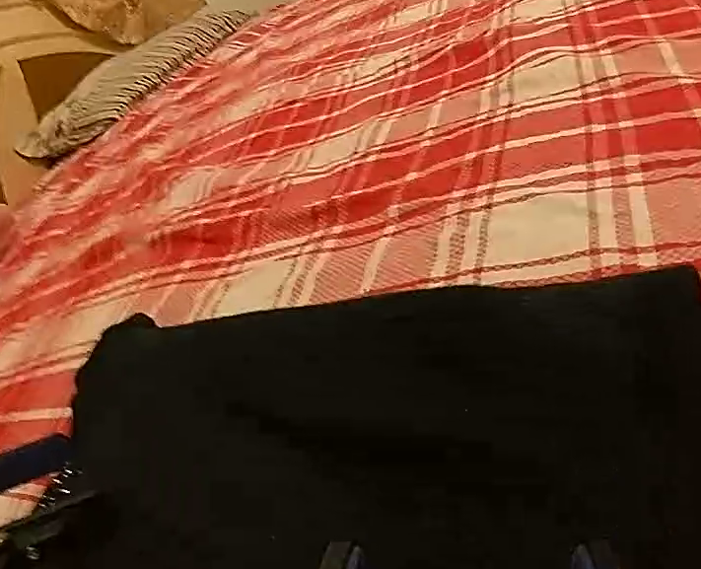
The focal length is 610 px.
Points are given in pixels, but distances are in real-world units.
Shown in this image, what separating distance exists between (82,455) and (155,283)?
191 mm

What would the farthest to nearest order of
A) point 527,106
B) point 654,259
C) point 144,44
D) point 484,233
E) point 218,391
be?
point 144,44 > point 527,106 > point 484,233 > point 218,391 > point 654,259

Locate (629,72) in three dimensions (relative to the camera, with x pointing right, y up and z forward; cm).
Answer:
(15.8, 13.4, 32.1)

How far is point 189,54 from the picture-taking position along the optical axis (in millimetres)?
1429

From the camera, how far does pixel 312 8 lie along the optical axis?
117.0cm

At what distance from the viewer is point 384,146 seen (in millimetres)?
409

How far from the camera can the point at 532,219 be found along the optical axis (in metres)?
0.25

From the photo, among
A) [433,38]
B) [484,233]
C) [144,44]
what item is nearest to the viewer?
[484,233]

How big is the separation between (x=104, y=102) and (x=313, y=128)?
38.52 inches

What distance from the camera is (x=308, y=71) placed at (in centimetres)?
66.4

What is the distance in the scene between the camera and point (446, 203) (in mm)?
301

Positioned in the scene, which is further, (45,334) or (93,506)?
(45,334)

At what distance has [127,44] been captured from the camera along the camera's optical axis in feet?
5.38

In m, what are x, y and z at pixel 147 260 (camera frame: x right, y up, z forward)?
(-0.161, 0.023, 0.463)

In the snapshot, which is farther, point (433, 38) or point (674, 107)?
point (433, 38)

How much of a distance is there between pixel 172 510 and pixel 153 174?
1.776 feet

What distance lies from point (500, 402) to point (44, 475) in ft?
0.80

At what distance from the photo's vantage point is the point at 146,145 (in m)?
0.82

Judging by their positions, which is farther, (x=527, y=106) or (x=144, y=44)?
(x=144, y=44)

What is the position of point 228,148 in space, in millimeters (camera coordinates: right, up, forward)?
(-123, 136, 584)

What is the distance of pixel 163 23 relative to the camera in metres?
1.76

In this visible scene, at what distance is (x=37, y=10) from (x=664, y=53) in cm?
163.4

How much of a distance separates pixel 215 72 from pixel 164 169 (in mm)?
466
